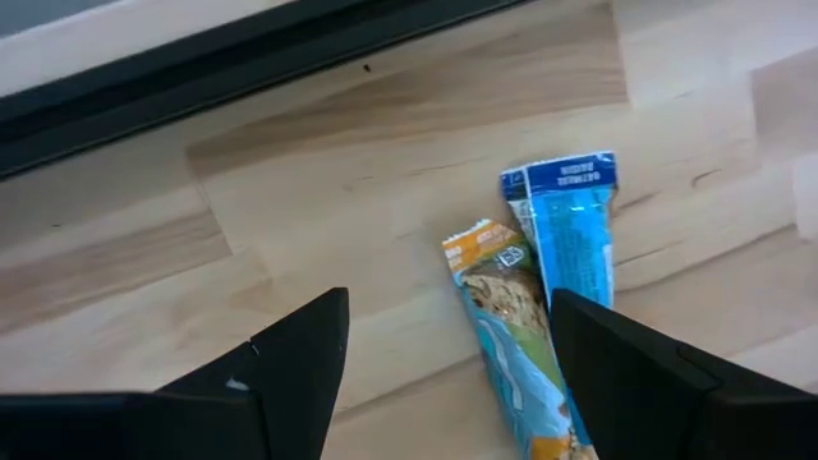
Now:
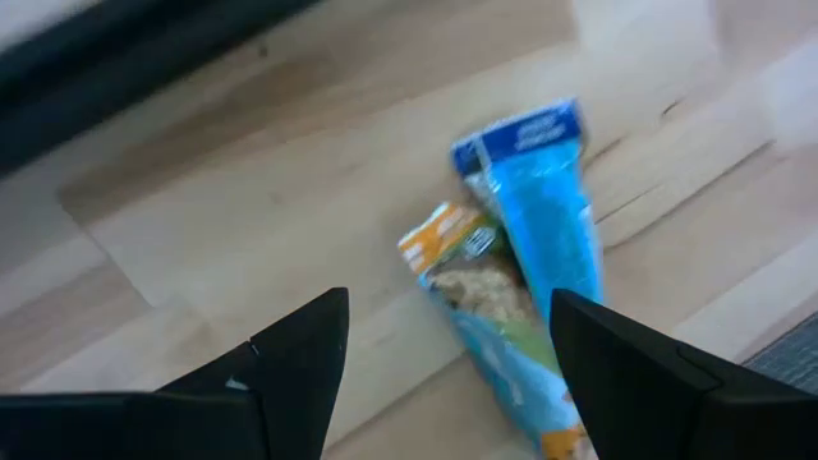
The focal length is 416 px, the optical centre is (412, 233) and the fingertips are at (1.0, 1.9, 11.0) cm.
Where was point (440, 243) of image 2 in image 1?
[477, 250]
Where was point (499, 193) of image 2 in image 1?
[535, 219]
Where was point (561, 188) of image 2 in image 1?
[590, 224]
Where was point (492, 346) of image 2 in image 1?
[504, 348]
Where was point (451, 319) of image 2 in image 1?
[474, 317]
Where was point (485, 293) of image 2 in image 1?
[507, 300]
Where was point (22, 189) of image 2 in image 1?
[162, 142]
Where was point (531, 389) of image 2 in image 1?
[531, 394]
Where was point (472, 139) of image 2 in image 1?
[520, 170]
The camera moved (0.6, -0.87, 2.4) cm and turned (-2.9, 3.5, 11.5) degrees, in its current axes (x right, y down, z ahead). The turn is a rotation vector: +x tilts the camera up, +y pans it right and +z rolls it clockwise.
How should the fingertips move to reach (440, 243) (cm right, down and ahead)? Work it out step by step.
In image 1: (477, 250)
Lens distortion: small
Corrected for the turn = (477, 250) rotated by (2.9, -3.5, -11.5) degrees = (451, 218)
Parallax in y = 218 - 243 = -25 px
Pixels from centre = 218 - 233 = -15 px
Depth = (focal length * move down - pixels from centre * move ahead) / parallax = (416 * (-0.87) - (-15) * 2.4) / (-25) = (-361.92 - (-36)) / (-25) = -325.92 / (-25) = 13.0 cm
Right of the camera = (x - centre x) * depth / focal length = (440 - 412) * 13.0 / 416 = 0.9 cm
Down from the camera = (y - centre y) * depth / focal length = (243 - 233) * 13.0 / 416 = 0.3 cm
From the fingertips = (right, down, depth) - fingertips = (0.9, 0.3, 13.0) - (1.0, 1.9, 11.0) = (-0.1, -1.6, 2.0) cm
Between the fingers? no
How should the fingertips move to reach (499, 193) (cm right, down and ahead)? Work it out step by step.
In image 1: (535, 219)
Lens distortion: small
Corrected for the turn = (535, 219) rotated by (2.9, -3.5, -11.5) degrees = (501, 177)
Parallax in y = 177 - 193 = -16 px
Pixels from centre = 177 - 233 = -56 px
Depth = (focal length * move down - pixels from centre * move ahead) / parallax = (416 * (-0.87) - (-56) * 2.4) / (-16) = (-361.92 - (-134.4)) / (-16) = -227.52 / (-16) = 14.2 cm
Right of the camera = (x - centre x) * depth / focal length = (499 - 412) * 14.2 / 416 = 3.0 cm
Down from the camera = (y - centre y) * depth / focal length = (193 - 233) * 14.2 / 416 = -1.4 cm
From the fingertips = (right, down, depth) - fingertips = (3.0, -1.4, 14.2) - (1.0, 1.9, 11.0) = (2.0, -3.3, 3.2) cm
Between the fingers? no
